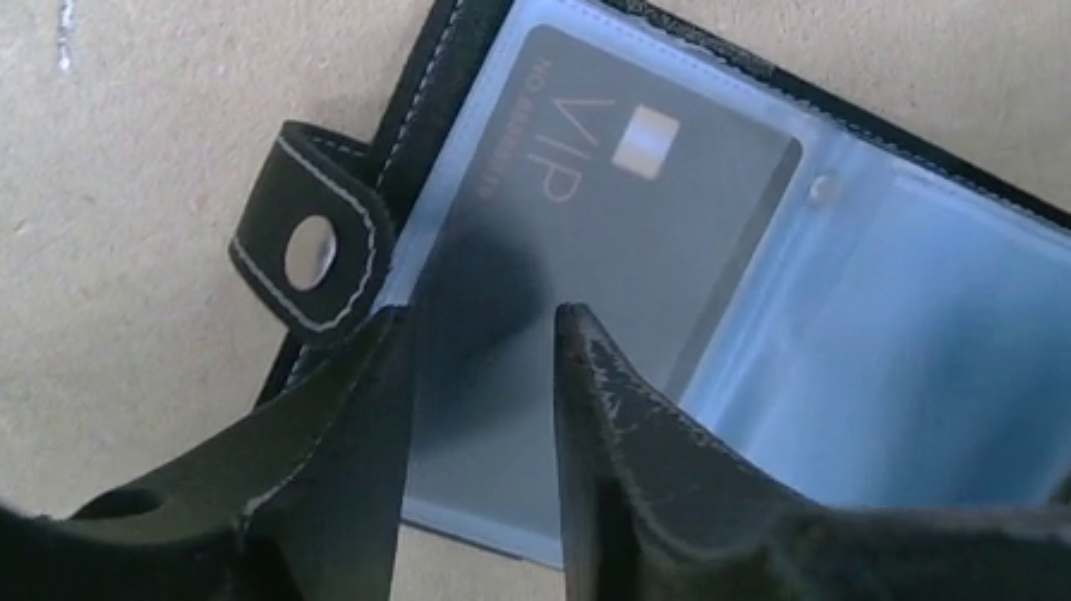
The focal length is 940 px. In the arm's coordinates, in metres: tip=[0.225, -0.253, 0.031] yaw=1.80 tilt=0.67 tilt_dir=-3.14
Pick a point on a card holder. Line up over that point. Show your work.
Card holder: at (882, 226)
Spot straight below the gripper: (473, 301)
Gap right in the image ~ 0.075 m
Gap up in the image ~ 0.011 m
Image right, in the arm's axes = (cos(yaw), sin(yaw)) = (cos(1.80), sin(1.80)) = (-0.227, 0.974)
Image up, in the arm's axes = (-sin(yaw), cos(yaw)) = (-0.974, -0.227)
Move = gap right * image right + gap up * image up = 0.075 * (-0.227, 0.974) + 0.011 * (-0.974, -0.227) = (-0.028, 0.071) m
New position = tip + move = (0.225, -0.253) + (-0.028, 0.071) = (0.197, -0.182) m
Length of the move = sqrt((-0.028)**2 + 0.071**2) = 0.076 m
Lined up before the move (within 0.02 m)? 0.076 >= 0.02, so no
